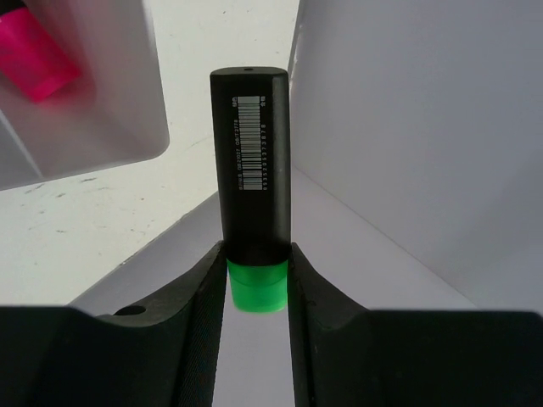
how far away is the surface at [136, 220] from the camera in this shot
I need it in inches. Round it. 16 inches
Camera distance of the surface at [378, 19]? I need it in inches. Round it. 14 inches
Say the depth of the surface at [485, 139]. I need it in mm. 363 millimetres
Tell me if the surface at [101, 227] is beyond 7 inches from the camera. yep
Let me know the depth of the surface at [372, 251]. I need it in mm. 556 millimetres
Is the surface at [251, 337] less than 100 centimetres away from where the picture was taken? yep
